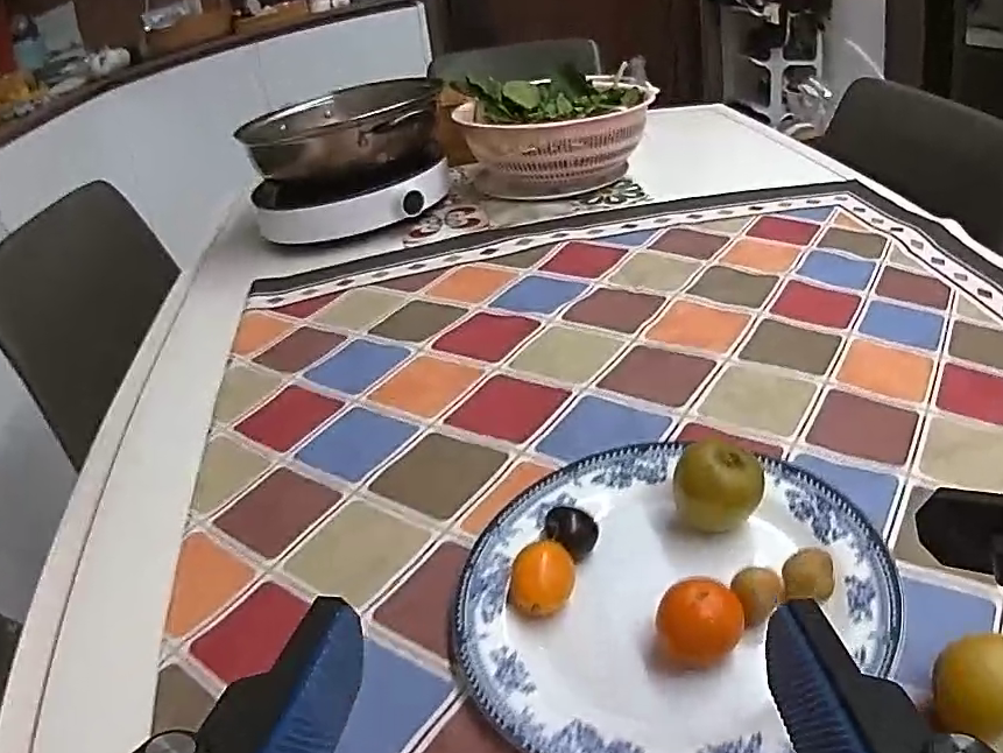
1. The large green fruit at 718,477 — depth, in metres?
Roughly 0.354 m.
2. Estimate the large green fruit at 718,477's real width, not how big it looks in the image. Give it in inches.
Looks like 1.8 in.
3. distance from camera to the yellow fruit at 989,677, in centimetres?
Estimated at 24.0 cm.
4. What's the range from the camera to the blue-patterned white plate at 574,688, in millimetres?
Estimated at 307 mm.
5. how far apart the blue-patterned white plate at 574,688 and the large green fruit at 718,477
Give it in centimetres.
Roughly 12.6 cm.
